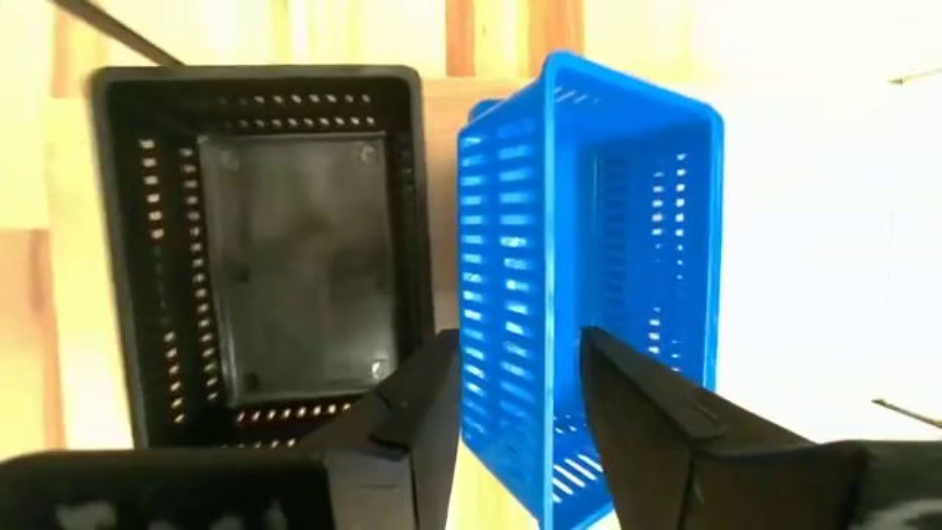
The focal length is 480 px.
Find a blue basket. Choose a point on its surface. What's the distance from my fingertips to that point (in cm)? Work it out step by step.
Where the fingertips would meet: at (527, 348), depth ≈ 10.9 cm
Blue basket: at (590, 280), depth ≈ 26.7 cm
Forward = object depth - fingertip depth = 26.7 - 10.9 = 15.8 cm
Right of the fingertips ≈ 5.1 cm
Down from the fingertips ≈ -1.1 cm
Total distance = sqrt(forward^2 + right^2 + down^2) = sqrt(15.8^2 + 5.1^2 + (-1.1)^2) = 16.6 cm
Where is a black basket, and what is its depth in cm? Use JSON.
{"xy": [265, 242], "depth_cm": 23.0}
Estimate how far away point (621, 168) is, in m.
0.250
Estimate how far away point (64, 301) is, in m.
0.265
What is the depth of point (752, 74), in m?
0.317
